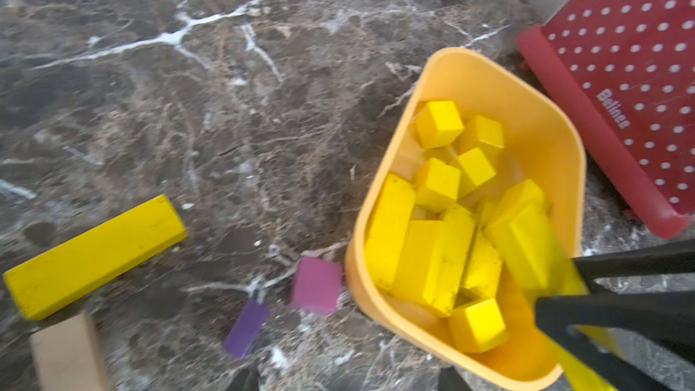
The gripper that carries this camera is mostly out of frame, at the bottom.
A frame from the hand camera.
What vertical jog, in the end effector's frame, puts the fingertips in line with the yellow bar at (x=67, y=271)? Down 30 mm.
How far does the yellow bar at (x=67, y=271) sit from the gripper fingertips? 189 mm.
